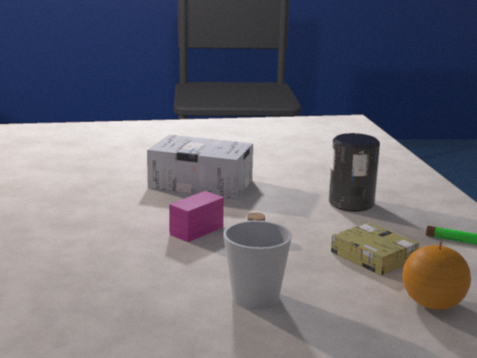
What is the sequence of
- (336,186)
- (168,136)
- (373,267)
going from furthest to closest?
(168,136), (336,186), (373,267)

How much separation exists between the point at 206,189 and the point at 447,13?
276.0 cm

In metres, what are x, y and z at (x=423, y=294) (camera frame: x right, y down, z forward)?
(0.213, 0.132, 0.845)

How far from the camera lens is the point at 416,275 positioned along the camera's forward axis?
84.9cm

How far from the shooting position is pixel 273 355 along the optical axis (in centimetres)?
77.5

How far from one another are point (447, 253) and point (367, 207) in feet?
1.019

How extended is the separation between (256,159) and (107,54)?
7.689ft

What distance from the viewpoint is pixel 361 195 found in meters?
1.145

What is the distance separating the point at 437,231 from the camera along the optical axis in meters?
1.062

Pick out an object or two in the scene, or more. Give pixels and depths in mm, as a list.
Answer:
- cup [256, 264]: 834 mm
- box [200, 165]: 1197 mm

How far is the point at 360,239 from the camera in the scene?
99.5cm

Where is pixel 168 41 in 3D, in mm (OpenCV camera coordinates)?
(-338, -667, 3569)

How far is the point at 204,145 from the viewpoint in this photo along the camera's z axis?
124.8cm

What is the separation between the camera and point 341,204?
115.6 centimetres

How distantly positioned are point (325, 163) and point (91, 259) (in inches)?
21.85

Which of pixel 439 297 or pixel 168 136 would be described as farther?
pixel 168 136

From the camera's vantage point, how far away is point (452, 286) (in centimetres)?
83.5

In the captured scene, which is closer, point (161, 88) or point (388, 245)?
point (388, 245)
